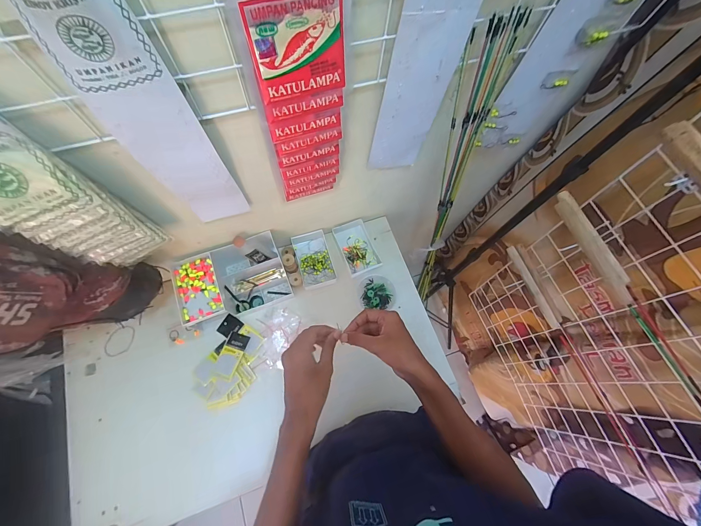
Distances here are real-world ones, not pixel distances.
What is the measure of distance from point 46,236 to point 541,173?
89.4 centimetres

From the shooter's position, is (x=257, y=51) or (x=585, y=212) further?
(x=585, y=212)

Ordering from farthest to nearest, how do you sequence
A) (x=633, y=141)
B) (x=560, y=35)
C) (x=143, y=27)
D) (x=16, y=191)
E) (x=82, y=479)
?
(x=82, y=479), (x=633, y=141), (x=560, y=35), (x=16, y=191), (x=143, y=27)

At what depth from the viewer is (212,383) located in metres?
0.652

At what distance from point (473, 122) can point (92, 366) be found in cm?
92.0

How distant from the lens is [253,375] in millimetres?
673

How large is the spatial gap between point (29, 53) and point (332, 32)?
27.9 cm

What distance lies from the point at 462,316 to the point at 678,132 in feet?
3.524

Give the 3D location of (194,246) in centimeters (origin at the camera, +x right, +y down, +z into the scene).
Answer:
(-34.2, -3.6, 65.9)

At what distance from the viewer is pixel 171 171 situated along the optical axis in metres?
0.422

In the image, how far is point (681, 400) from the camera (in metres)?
0.526

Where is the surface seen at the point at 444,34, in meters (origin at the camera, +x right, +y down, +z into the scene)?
(0.115, -0.278, 0.368)

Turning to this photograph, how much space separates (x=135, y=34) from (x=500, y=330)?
980 millimetres

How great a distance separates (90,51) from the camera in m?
0.259

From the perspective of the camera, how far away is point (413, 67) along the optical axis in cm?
39.9

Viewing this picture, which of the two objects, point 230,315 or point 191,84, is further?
point 230,315

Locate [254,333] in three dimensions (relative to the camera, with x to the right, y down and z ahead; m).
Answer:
(-0.224, 0.165, 0.703)

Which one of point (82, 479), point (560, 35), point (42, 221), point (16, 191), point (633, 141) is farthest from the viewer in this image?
point (82, 479)

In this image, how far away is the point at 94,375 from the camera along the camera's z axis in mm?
664

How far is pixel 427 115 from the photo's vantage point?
0.482 metres

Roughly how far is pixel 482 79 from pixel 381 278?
43.5 cm

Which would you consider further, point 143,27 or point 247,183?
point 247,183

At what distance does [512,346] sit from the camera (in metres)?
0.869
